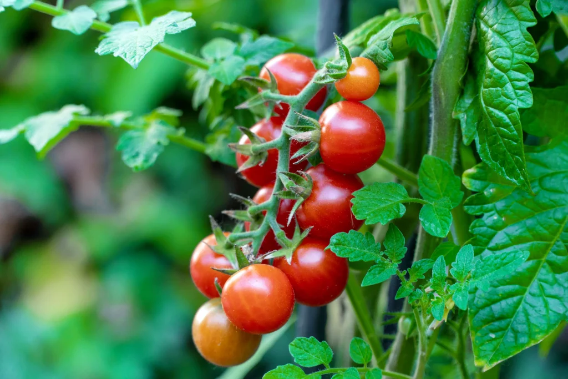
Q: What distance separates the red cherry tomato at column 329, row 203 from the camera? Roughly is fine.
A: 12 inches
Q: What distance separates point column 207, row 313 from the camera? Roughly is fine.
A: 12 inches
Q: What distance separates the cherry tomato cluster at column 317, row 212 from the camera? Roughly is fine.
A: 12 inches
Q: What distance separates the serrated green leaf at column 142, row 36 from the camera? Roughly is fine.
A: 13 inches
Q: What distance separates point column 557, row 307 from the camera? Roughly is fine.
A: 11 inches
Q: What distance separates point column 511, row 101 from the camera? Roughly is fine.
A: 11 inches
